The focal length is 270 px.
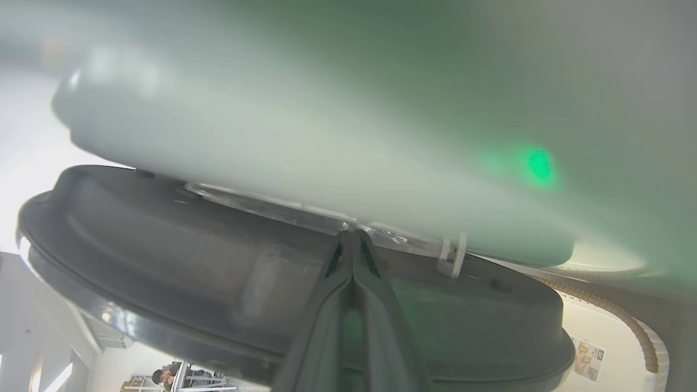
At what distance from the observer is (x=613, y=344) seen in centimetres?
40.1
